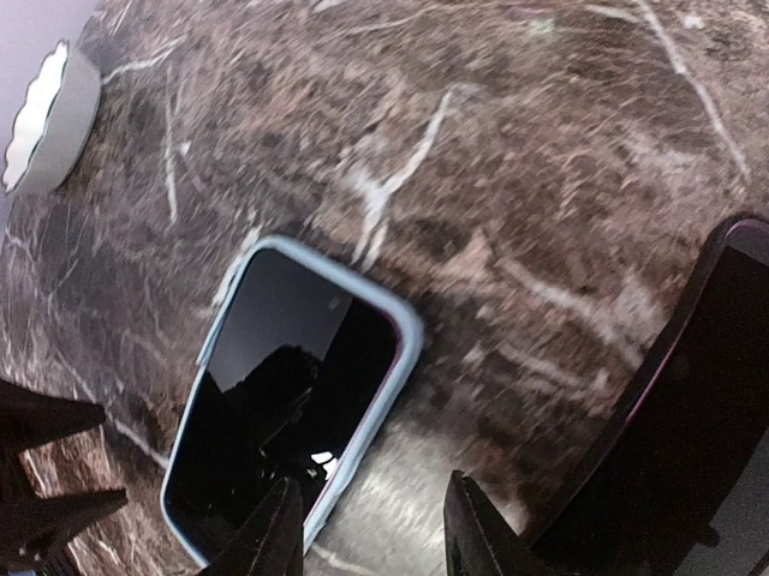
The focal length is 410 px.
How far are the tips of the gripper jaws from the pale blue phone case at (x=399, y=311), in cm? Roughly is fine. Roughly 5cm
What two moves in the plane perpendicular to the gripper's axis would put the TCP in line with the small white scalloped bowl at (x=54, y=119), in cm? Roughly is fine. Left by 23cm, up by 10cm
How far forward must the end effector still travel before its fingertips come level with the small white scalloped bowl, in cm? Roughly is fine. Roughly 19cm
